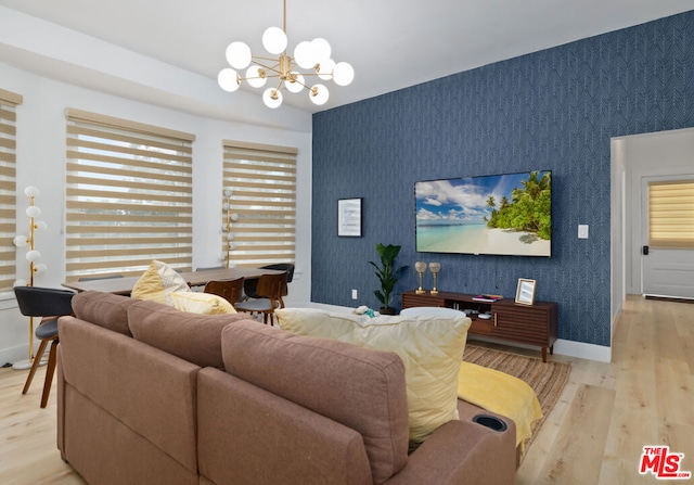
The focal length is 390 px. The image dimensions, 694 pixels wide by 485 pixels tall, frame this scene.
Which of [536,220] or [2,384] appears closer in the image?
[2,384]

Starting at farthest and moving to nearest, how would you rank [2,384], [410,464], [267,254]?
[267,254] > [2,384] > [410,464]

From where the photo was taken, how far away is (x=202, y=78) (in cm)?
456

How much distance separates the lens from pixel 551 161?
3.82 meters

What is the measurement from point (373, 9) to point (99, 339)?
121 inches

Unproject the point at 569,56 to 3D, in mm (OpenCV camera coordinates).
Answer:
(2130, -1773, 3707)

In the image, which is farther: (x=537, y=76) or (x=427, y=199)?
(x=427, y=199)

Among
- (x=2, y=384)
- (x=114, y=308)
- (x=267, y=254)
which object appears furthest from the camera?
(x=267, y=254)

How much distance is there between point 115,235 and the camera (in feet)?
14.3

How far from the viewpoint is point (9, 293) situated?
3.50 meters

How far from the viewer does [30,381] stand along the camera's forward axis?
283 cm

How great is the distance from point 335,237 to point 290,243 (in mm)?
726

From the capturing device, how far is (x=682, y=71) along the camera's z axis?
320 centimetres

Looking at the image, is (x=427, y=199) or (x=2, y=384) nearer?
(x=2, y=384)

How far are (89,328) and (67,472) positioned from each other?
819 mm

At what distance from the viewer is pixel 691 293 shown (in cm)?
683

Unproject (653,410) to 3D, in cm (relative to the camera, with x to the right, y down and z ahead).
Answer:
(206, 113, 261)

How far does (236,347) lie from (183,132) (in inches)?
174

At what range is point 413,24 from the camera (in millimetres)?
3428

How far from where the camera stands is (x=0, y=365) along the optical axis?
3.42 meters

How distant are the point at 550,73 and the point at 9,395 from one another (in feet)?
17.5

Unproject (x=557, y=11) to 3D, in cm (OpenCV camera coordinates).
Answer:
(175, -191, 321)

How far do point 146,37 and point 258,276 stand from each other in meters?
2.51
